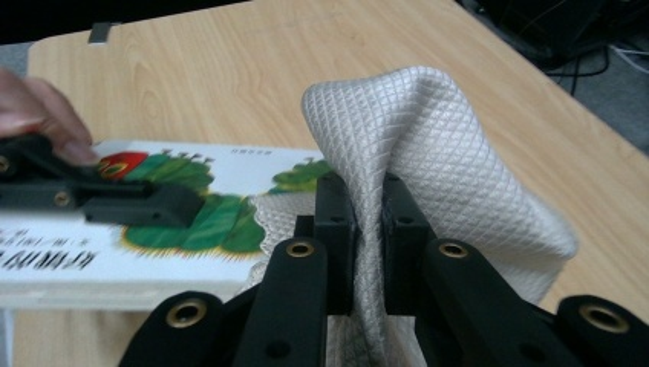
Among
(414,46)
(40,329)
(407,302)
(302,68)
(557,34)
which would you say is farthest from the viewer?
(557,34)

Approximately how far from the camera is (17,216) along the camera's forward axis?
6.79 inches

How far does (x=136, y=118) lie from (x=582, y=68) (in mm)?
1735

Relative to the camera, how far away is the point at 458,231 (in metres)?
0.12

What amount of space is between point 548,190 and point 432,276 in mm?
331

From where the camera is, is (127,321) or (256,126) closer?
(127,321)

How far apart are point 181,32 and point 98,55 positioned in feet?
0.34

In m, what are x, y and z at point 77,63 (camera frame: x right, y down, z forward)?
(-0.300, -0.145, 0.401)

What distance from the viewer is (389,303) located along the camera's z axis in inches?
3.13

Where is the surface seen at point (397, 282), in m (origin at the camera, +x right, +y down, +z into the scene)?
(0.017, 0.023, 0.078)

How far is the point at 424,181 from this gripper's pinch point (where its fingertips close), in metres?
0.03

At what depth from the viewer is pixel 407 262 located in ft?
0.25

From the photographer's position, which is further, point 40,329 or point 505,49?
point 505,49

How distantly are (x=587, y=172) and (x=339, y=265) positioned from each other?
0.38 m

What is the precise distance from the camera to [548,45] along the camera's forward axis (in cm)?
133.4

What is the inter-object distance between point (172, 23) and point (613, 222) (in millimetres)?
565

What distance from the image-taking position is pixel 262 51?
43.2 centimetres

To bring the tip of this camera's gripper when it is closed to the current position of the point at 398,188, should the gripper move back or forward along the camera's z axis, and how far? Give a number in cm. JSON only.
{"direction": "back", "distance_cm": 1.8}

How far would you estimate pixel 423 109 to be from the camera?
0.364 feet

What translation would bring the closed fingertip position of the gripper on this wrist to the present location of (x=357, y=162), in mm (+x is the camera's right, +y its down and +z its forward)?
(1, -12, -18)

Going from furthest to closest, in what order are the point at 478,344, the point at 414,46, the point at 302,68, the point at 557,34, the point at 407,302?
the point at 557,34, the point at 414,46, the point at 302,68, the point at 407,302, the point at 478,344

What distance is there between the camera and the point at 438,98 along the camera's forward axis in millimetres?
110

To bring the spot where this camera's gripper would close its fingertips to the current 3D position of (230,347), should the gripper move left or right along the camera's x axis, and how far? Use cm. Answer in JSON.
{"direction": "left", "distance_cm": 2.6}

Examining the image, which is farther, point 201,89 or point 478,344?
point 201,89

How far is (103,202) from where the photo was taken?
6.71 inches

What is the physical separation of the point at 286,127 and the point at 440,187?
26.3 centimetres

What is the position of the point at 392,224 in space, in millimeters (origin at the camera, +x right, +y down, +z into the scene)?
(16, 10, 78)
